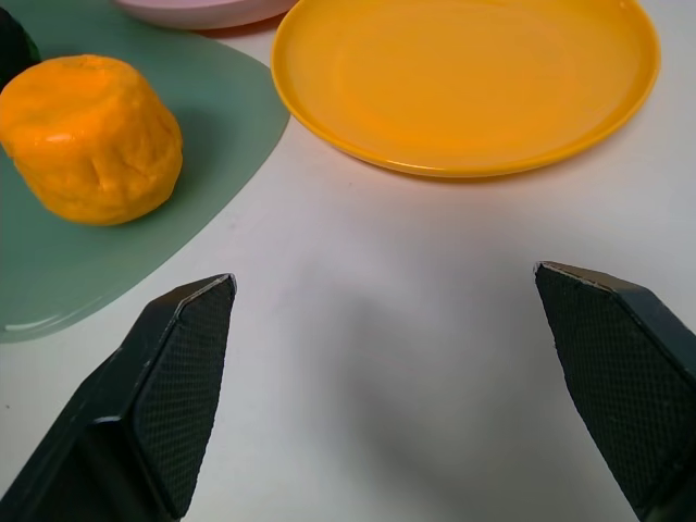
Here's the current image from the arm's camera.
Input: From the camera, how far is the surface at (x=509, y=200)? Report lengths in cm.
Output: The camera is 19.2 cm from the surface at (x=509, y=200).
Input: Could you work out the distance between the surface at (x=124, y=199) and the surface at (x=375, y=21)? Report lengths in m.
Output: About 0.196 m.
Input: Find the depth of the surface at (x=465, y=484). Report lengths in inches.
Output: Around 5.2 in.
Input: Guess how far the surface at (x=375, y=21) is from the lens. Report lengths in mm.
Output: Its depth is about 273 mm.
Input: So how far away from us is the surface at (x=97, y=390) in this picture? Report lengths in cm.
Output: The surface at (x=97, y=390) sits about 5.9 cm away.
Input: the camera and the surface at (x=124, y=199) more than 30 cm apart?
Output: Nope.
